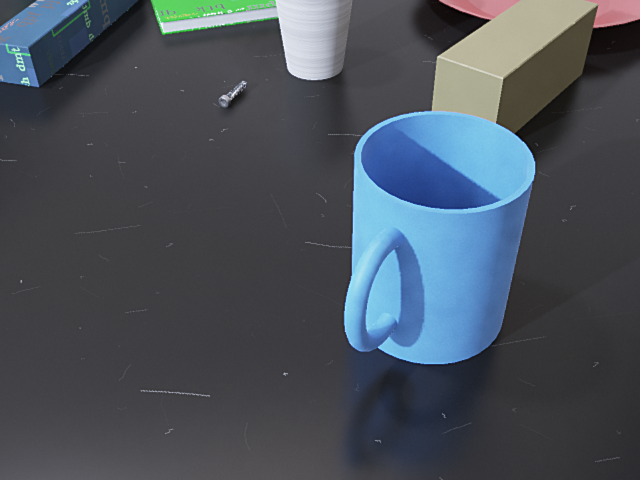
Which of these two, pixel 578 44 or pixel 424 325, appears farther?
pixel 578 44

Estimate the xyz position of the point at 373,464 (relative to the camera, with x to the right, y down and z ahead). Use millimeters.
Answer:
(25, 105, 349)

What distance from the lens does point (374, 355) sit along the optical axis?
0.399 m

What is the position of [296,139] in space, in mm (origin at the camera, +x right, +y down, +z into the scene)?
(-17, -75, 558)

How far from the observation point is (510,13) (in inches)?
22.65

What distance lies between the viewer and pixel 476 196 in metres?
0.413

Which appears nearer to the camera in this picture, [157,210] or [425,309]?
[425,309]

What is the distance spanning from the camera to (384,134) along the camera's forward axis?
0.386 m

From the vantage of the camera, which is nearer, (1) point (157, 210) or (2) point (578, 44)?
(1) point (157, 210)

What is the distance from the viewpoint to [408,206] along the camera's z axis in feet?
1.088

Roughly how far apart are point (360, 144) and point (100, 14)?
0.421m

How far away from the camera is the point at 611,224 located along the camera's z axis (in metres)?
0.479

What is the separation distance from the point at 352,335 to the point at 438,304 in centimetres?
4.8

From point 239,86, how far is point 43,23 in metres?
0.179

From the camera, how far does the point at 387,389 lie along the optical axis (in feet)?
1.252

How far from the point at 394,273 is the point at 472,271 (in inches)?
1.45

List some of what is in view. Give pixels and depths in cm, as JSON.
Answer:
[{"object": "mug", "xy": [435, 249], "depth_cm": 34.2}, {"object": "block", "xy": [515, 62], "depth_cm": 51.5}]

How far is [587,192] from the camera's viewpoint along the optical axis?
0.505 metres
